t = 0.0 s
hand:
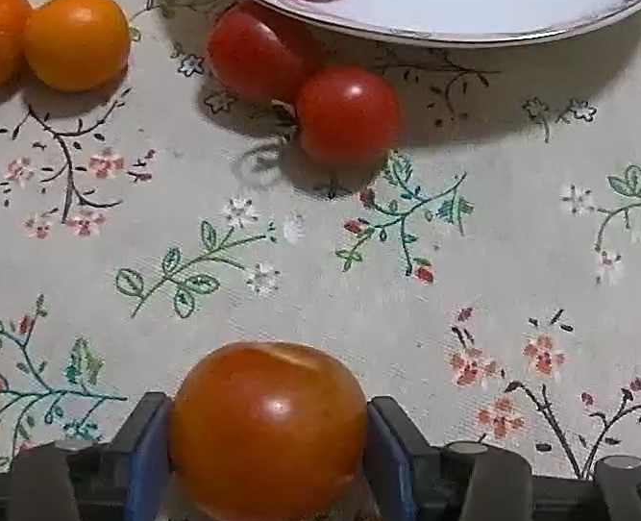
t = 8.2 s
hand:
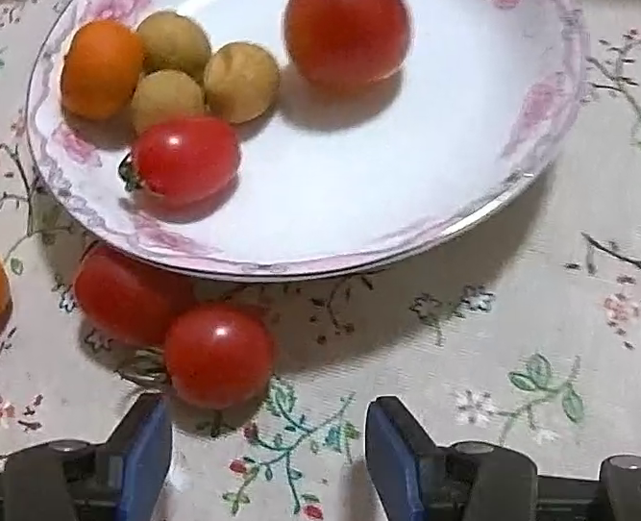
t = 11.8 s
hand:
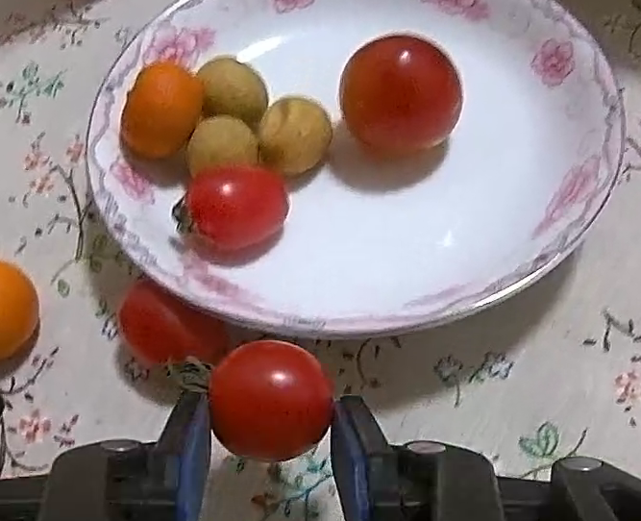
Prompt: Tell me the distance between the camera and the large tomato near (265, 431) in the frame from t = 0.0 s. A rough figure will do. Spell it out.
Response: twelve centimetres

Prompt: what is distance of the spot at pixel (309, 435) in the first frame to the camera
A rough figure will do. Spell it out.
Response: twelve centimetres

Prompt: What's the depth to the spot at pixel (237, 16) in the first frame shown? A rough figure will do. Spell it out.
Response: twenty centimetres

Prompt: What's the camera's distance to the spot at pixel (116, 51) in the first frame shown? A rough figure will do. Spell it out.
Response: twenty-one centimetres

